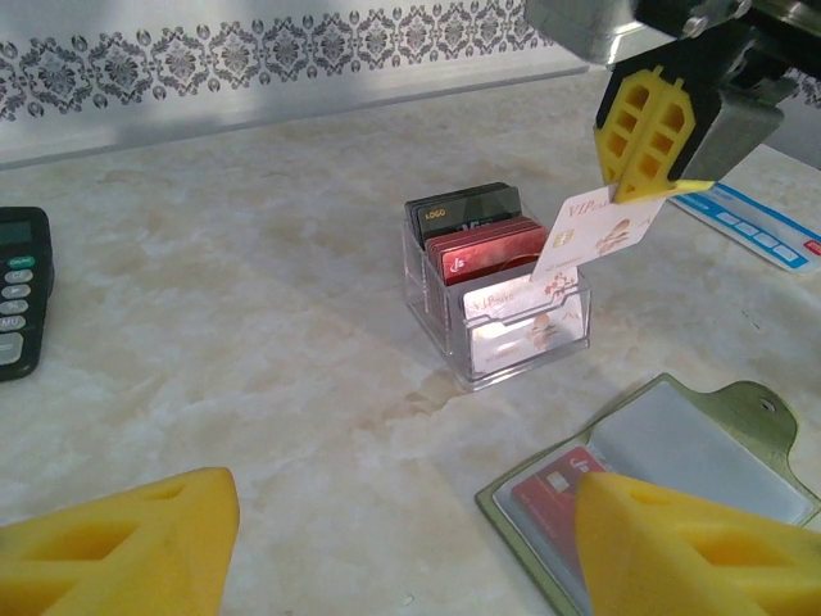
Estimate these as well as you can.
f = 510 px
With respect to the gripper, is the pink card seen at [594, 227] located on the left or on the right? right
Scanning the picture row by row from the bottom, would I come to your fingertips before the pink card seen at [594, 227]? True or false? true
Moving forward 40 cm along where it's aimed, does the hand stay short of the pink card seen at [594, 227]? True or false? false
